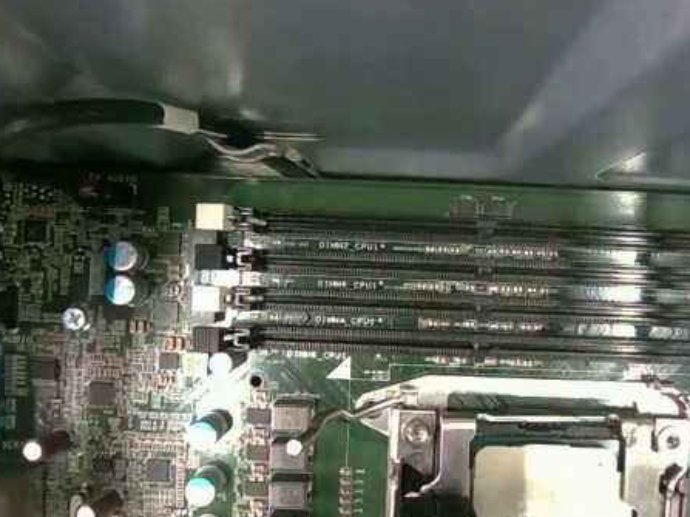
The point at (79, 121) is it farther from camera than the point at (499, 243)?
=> nope
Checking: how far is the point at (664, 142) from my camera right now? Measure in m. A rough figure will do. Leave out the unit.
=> 0.12
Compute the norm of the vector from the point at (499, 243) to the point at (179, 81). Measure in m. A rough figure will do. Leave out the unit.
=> 0.09
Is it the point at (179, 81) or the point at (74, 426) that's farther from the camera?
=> point at (74, 426)
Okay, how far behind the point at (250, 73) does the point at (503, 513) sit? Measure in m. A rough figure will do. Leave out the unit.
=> 0.05
